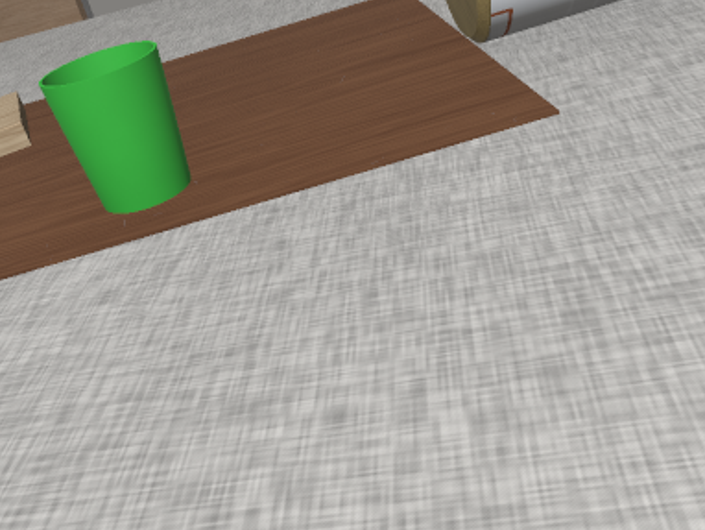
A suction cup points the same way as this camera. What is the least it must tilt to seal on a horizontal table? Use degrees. 61
